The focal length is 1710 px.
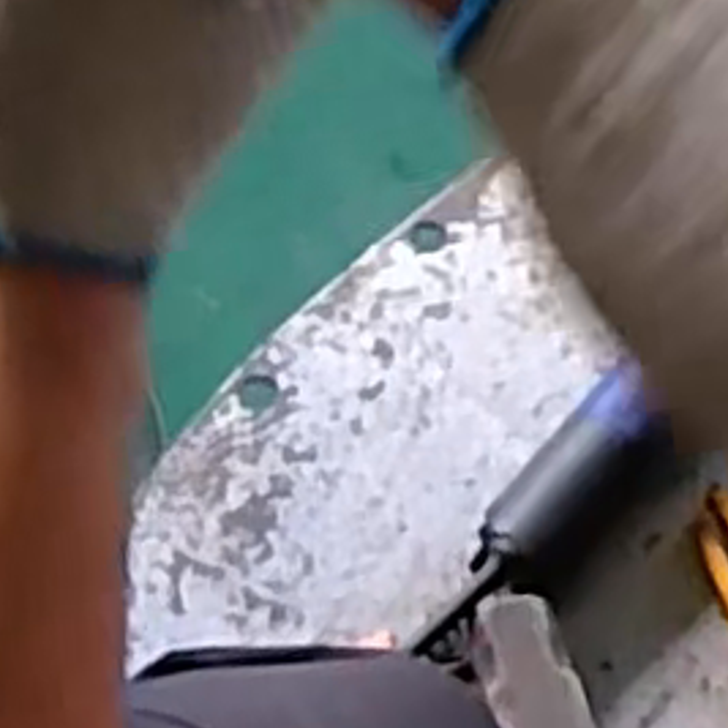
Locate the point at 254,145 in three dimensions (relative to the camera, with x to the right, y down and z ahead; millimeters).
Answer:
(-109, -216, 1697)

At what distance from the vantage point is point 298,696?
2.267 feet

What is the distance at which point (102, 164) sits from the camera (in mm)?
360

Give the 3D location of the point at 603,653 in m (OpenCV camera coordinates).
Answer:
(0.131, 0.159, 0.951)

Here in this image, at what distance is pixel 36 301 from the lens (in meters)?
0.369

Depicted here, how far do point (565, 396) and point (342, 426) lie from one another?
5.18 inches

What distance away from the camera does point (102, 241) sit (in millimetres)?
366

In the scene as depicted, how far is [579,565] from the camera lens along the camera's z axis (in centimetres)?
98.1

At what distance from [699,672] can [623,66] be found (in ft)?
2.563

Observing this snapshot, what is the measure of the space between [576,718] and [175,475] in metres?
0.265

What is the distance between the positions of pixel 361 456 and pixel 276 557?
80 millimetres

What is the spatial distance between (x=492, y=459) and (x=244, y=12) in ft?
2.170

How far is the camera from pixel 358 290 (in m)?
1.036

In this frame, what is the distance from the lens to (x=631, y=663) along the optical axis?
0.943 meters

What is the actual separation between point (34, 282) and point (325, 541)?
615mm

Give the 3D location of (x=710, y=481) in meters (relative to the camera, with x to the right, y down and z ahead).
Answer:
(0.193, 0.066, 0.981)

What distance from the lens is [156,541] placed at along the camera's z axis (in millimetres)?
967

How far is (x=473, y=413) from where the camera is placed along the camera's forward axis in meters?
1.013

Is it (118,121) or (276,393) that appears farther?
(276,393)
